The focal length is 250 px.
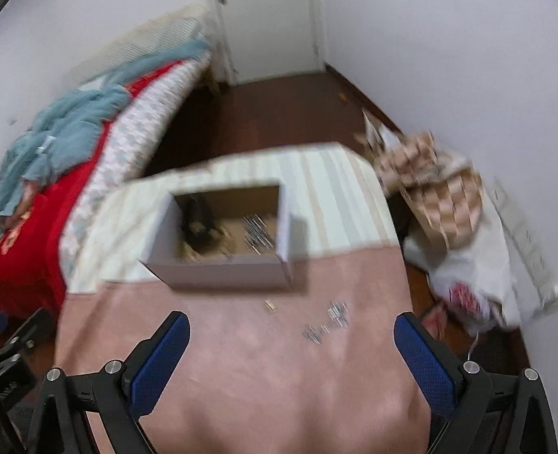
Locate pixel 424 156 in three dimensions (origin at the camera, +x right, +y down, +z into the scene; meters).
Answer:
(0.448, -0.227, 0.657)

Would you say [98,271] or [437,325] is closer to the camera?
[98,271]

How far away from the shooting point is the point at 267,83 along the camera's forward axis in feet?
6.504

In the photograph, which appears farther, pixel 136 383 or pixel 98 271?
pixel 98 271

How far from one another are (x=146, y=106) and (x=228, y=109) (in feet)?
3.281

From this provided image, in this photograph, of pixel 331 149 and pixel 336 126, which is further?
pixel 336 126

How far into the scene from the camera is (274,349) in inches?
10.15

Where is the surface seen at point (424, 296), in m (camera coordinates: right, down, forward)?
(0.473, 0.220, 0.687)

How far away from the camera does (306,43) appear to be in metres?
1.831

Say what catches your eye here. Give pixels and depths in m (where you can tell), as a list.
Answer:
- open cardboard box (221, 270): 0.275 m
- silver chain (337, 313)

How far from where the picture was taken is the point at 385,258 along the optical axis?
309 mm

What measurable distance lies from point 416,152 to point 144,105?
1014 millimetres

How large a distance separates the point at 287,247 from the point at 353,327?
0.121m

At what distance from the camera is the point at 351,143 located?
1.252 m

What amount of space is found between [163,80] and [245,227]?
3.913ft

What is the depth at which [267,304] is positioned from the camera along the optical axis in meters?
0.294

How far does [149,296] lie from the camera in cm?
32.1

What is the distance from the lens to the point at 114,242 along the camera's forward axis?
39.5 centimetres
